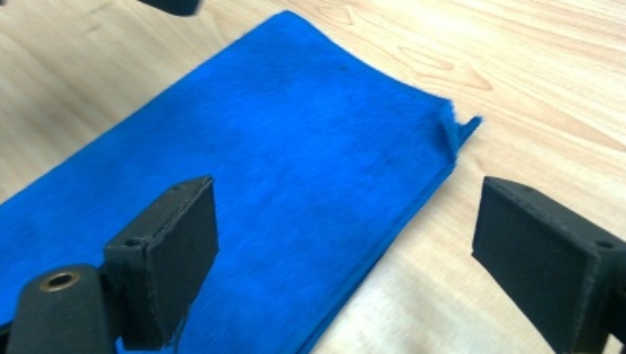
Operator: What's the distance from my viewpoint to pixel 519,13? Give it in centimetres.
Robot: 22.5 cm
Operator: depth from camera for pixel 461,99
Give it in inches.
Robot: 7.5 in
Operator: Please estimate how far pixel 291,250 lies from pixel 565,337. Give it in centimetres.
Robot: 9.8 cm
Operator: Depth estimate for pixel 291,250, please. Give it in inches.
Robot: 5.7 in
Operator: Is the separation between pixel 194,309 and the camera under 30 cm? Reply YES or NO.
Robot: YES
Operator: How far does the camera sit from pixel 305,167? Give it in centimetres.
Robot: 16.6 cm
